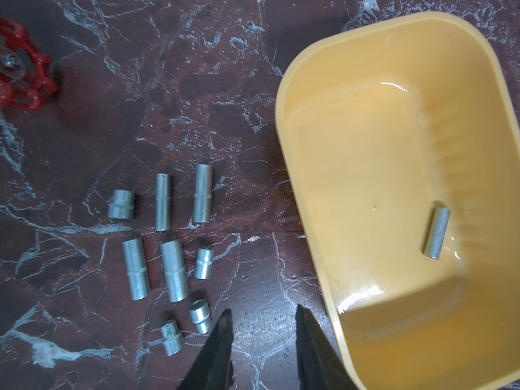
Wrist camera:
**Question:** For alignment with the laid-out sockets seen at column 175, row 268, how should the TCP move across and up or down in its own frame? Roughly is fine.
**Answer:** Left by 0.08 m, then down by 0.05 m

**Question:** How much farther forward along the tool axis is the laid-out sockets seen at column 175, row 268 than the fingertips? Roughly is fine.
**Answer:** Roughly 0.08 m

